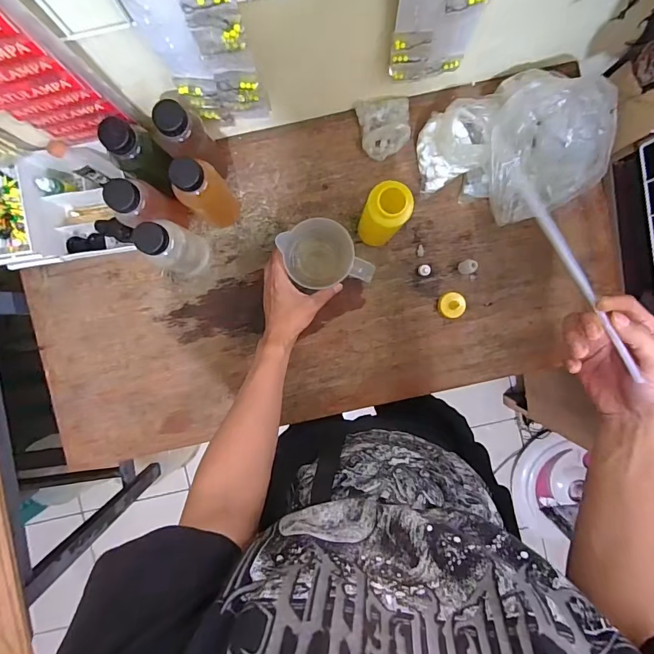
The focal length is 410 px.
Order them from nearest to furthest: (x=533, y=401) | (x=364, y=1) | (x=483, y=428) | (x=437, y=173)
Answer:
(x=364, y=1) → (x=437, y=173) → (x=533, y=401) → (x=483, y=428)

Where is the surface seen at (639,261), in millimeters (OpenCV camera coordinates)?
(585, -123, 770)

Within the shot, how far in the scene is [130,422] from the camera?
2.319 feet

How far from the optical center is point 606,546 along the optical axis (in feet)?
1.27

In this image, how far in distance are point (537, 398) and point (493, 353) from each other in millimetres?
646

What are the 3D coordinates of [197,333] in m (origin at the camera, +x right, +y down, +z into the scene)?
(-0.222, 0.012, 0.704)

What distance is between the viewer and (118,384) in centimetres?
70.4

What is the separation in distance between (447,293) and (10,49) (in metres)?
0.62

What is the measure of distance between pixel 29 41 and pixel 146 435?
0.56 meters

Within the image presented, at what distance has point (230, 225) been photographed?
702mm

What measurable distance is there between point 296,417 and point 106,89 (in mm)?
526

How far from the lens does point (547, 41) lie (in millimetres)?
637

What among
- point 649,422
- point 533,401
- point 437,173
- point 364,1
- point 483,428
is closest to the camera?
point 649,422

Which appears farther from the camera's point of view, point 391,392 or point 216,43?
point 391,392

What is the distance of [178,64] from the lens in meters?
0.46

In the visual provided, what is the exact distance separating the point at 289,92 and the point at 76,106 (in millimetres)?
285

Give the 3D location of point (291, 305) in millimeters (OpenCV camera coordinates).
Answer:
(-52, -30, 592)

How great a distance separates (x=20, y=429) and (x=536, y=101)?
150.8 cm

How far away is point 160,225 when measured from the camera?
52.4 centimetres

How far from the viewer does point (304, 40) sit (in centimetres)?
54.8

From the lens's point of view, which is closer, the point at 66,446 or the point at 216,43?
the point at 216,43

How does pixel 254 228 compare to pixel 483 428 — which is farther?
pixel 483 428

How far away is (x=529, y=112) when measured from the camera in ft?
1.86
